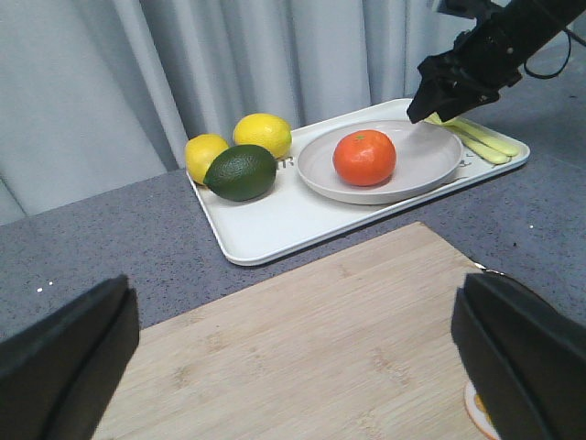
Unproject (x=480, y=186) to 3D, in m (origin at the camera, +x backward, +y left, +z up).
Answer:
(-0.497, -0.205, 0.014)

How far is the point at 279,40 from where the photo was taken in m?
0.644

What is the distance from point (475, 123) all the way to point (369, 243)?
0.940 ft

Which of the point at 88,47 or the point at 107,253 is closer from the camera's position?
the point at 107,253

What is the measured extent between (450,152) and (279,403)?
373 mm

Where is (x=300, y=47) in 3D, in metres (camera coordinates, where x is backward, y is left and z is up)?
(-0.692, -0.011, 0.234)

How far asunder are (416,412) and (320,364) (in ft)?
0.231

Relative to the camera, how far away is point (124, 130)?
60.3cm

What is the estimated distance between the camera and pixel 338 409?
288 millimetres

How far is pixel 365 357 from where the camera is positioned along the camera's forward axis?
1.046 ft

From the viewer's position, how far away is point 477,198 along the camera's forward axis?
47.9 centimetres

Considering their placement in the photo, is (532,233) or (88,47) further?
(88,47)

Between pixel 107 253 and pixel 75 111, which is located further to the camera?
pixel 75 111

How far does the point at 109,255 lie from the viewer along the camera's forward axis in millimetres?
496

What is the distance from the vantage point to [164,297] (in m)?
0.423

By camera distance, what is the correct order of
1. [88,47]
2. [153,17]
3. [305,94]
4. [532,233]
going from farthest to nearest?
[305,94] > [153,17] > [88,47] > [532,233]

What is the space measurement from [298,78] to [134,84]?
24.9cm

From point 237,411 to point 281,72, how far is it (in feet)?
1.620

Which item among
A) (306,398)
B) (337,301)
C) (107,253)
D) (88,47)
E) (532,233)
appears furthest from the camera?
(88,47)

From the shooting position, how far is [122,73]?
0.588 meters

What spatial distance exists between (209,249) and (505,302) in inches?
16.40

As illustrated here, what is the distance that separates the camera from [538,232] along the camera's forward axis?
16.39 inches

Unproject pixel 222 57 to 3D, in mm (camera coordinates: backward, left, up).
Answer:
(-660, 105, 208)
